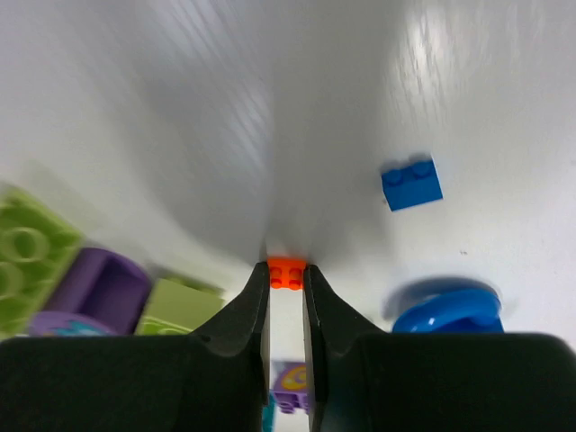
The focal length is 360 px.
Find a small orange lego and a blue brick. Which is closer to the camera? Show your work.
Small orange lego: pixel (286, 274), depth ~ 14.6 cm
Blue brick: pixel (411, 184), depth ~ 10.4 cm
Comparison: 10.4 < 14.6
Closer to the camera: blue brick
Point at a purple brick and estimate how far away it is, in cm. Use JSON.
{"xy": [100, 286], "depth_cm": 14.6}
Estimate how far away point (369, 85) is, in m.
0.089
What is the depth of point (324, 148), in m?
0.104
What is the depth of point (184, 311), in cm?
15.4
